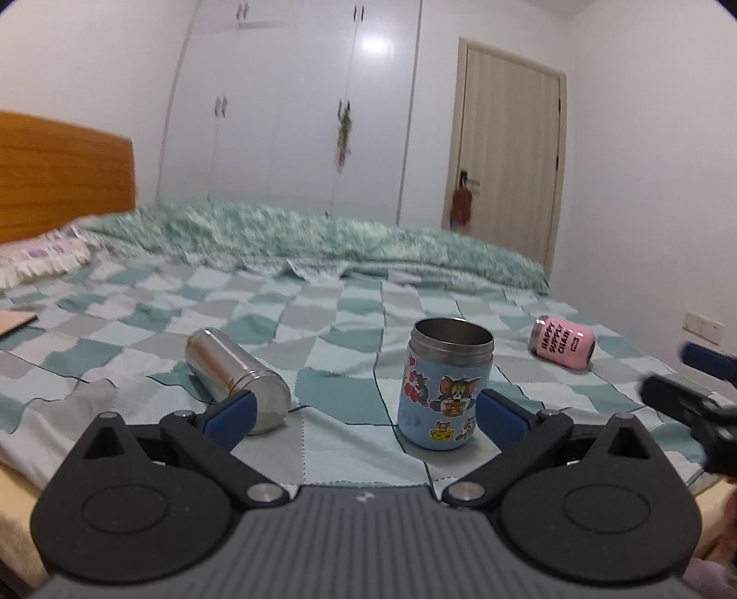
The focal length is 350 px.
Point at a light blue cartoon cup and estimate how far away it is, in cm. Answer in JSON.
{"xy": [445, 385], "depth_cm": 28.3}
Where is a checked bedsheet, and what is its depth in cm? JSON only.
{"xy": [138, 323], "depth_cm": 49.9}
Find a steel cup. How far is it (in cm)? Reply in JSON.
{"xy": [237, 380], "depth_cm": 28.0}
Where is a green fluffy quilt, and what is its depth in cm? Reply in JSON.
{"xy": [323, 235], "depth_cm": 112.7}
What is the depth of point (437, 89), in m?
1.995
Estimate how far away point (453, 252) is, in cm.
110.9
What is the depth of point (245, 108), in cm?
196.2
